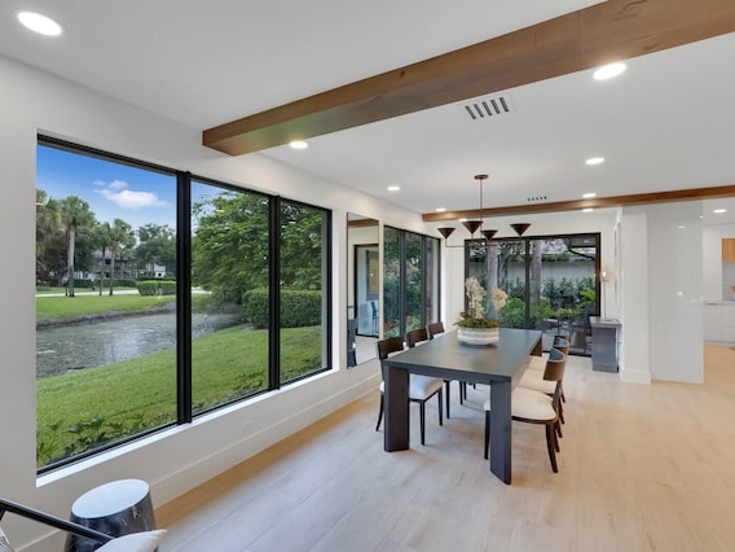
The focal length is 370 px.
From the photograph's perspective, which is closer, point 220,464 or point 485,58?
point 485,58

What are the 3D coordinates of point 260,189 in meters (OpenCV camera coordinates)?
(-0.97, -0.77, 3.31)

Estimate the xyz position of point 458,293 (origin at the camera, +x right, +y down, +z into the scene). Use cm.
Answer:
(192, 37, 792)

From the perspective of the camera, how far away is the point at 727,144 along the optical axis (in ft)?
10.2

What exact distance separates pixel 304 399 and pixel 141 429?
1.53 metres

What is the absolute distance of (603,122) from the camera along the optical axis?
2628 mm

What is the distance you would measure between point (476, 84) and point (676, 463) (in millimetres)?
3341

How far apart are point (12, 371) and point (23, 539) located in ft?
2.80

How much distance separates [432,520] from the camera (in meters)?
2.29

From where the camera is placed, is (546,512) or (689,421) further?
(689,421)

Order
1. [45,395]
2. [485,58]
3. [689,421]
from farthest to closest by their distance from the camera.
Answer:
[689,421] > [45,395] > [485,58]

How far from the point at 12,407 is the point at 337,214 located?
3192 mm

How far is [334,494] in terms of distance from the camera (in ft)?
8.31

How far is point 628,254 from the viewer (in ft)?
17.6

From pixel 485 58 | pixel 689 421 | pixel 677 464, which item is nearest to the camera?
pixel 485 58

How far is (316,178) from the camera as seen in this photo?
12.9 ft

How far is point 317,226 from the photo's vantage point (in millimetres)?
4218

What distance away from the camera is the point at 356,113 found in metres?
2.13

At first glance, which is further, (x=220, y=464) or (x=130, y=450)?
(x=220, y=464)

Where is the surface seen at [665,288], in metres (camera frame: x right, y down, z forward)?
(4.19, 0.17, 5.36)

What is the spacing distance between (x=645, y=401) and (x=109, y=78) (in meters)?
5.96

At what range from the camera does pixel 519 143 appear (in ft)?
9.91

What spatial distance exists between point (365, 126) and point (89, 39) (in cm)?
163
